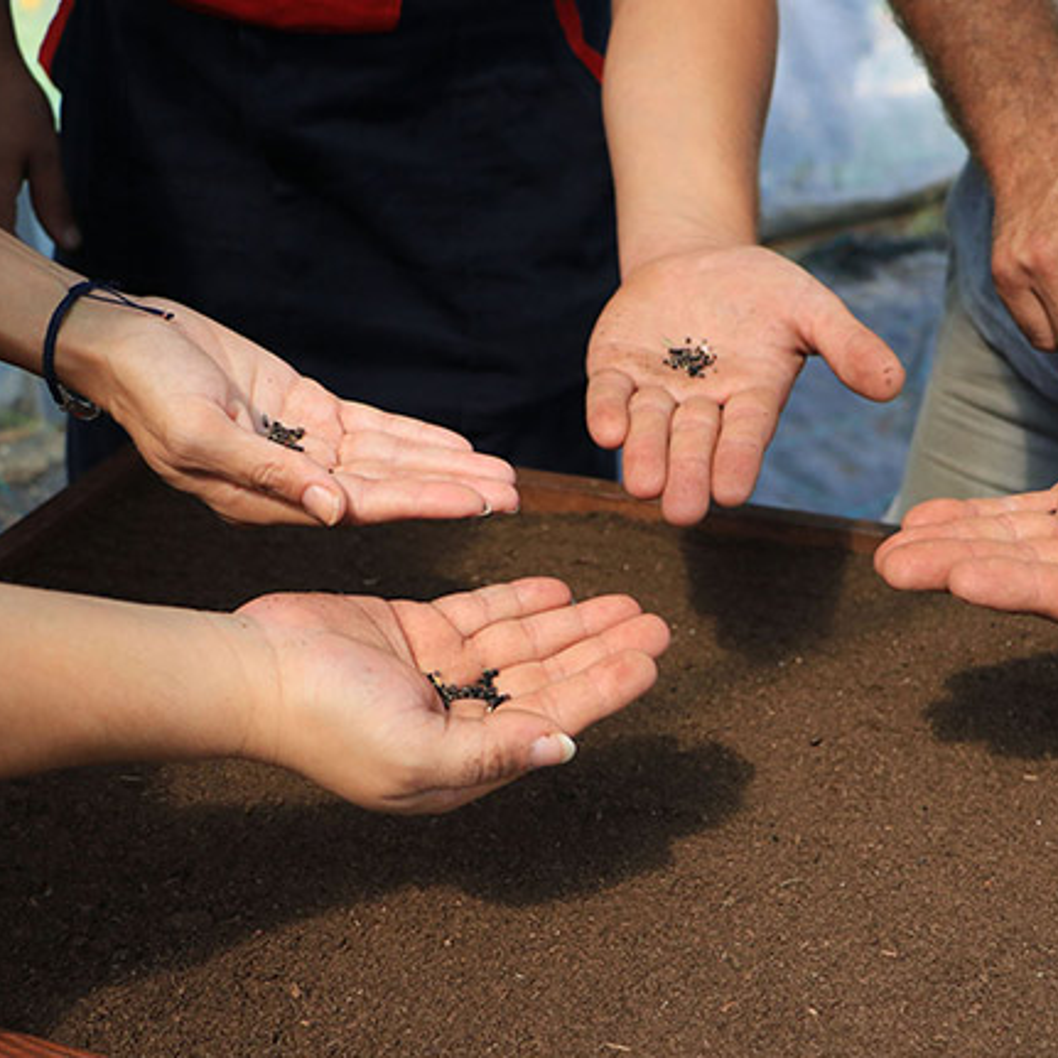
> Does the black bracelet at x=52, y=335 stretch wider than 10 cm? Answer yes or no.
no
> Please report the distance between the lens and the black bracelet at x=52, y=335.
28.9 in
